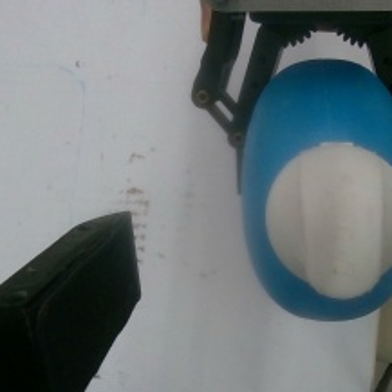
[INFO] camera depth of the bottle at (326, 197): 8.9 cm
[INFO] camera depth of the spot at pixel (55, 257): 8.1 cm
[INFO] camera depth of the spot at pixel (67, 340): 7.3 cm
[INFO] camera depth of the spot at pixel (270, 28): 14.7 cm
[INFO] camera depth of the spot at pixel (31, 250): 42.3 cm
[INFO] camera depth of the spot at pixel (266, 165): 11.3 cm
